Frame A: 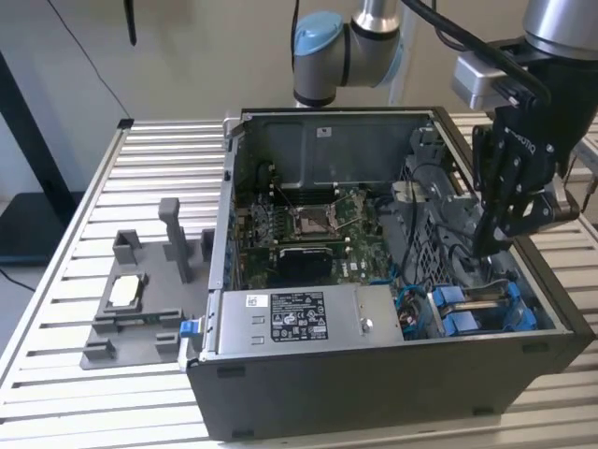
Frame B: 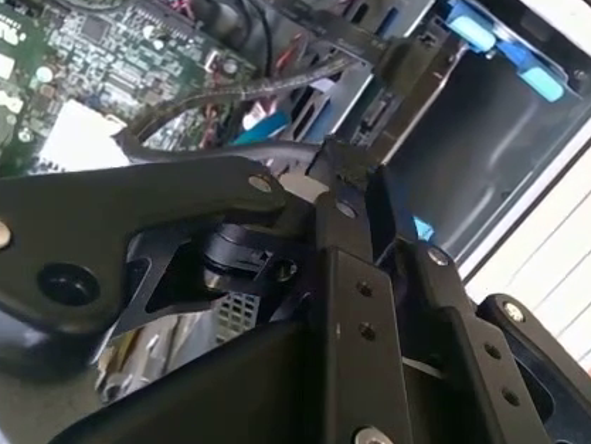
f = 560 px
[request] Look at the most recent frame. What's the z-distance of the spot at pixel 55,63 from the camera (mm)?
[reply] About 315 millimetres.
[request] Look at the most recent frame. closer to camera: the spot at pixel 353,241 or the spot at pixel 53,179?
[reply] The spot at pixel 53,179.
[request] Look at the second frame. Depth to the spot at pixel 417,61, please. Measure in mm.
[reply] About 186 millimetres.
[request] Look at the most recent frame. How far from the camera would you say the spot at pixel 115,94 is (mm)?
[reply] About 325 millimetres.
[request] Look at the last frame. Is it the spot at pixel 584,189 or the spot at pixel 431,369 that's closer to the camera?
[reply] The spot at pixel 431,369.
